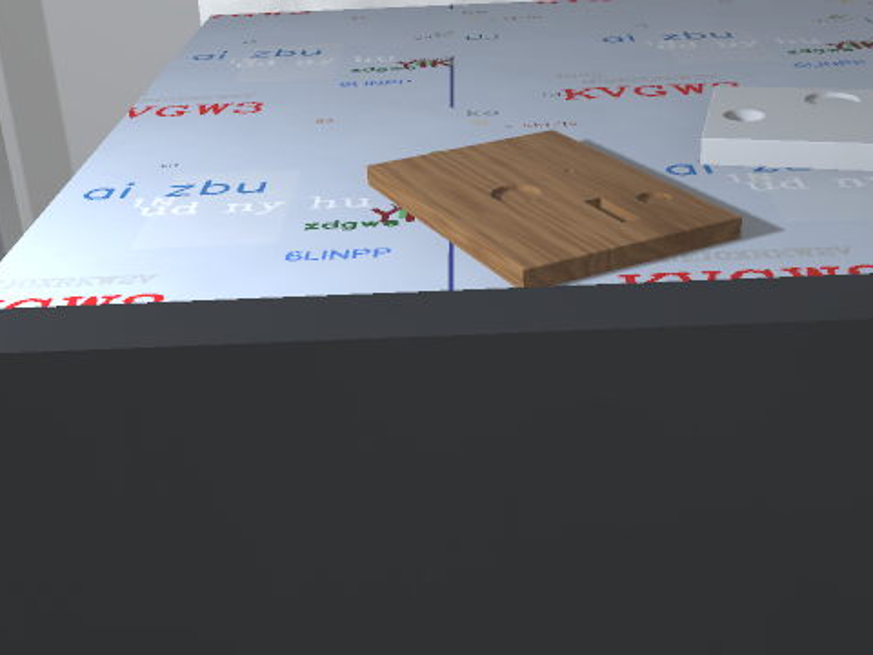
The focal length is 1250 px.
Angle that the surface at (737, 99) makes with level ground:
0 degrees
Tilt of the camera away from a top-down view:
65 degrees
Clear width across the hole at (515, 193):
3 cm
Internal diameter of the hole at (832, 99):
4 cm
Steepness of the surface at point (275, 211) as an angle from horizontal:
0 degrees
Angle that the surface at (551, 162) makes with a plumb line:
90 degrees
